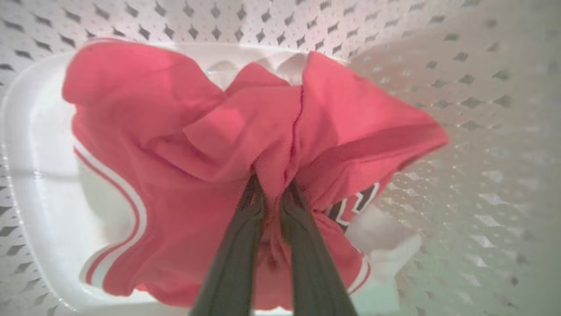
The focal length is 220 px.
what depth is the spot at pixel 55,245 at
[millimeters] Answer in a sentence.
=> The spot at pixel 55,245 is at a depth of 140 mm.
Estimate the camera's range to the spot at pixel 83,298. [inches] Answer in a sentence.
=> Measured from the camera, the spot at pixel 83,298 is 6.0 in away.
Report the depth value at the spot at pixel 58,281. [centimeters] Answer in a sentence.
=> Looking through the camera, the spot at pixel 58,281 is about 14.3 cm away.
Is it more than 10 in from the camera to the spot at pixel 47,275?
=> no
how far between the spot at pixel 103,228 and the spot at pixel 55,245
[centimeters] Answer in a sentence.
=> The actual distance between the spot at pixel 103,228 and the spot at pixel 55,245 is close to 3.3 cm.
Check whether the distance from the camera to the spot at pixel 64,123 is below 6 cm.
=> no
